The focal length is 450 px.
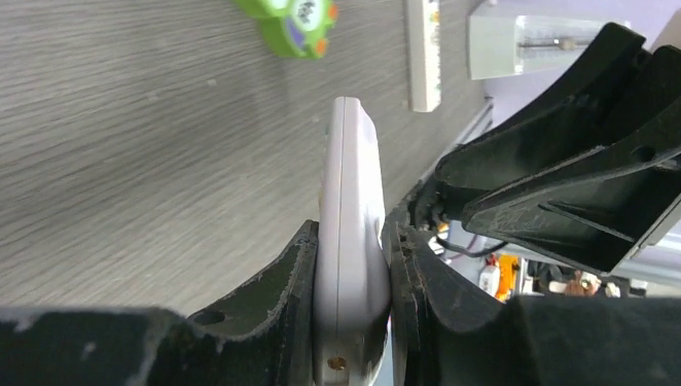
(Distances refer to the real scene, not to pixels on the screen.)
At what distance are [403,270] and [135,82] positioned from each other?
143 millimetres

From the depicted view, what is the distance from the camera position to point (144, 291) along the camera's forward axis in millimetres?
204

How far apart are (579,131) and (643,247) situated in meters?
0.065

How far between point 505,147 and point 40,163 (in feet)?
0.655

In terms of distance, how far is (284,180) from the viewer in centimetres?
28.1

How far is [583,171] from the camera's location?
185 mm

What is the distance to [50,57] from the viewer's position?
156mm

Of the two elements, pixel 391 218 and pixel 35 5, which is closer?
pixel 35 5

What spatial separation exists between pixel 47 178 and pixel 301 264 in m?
0.111

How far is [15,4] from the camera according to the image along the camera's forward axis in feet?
0.475

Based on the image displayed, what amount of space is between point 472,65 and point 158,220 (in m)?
0.534

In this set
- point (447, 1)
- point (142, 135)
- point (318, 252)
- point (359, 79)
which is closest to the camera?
point (318, 252)

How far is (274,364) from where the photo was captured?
0.064 m

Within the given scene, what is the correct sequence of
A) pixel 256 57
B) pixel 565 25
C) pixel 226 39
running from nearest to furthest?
pixel 226 39 < pixel 256 57 < pixel 565 25

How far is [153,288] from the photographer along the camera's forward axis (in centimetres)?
20.8

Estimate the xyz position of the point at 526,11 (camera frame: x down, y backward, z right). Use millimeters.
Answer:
(-249, -583, 255)

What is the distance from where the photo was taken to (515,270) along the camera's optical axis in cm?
109.0

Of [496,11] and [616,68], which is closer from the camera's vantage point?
[616,68]

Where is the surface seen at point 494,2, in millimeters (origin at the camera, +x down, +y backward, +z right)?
(-273, -611, 220)

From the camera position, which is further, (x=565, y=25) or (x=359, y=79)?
(x=565, y=25)

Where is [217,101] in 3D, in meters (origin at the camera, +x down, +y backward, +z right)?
(-0.046, -0.224, -0.061)

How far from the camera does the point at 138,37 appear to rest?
0.182 m

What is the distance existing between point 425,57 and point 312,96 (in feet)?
0.567
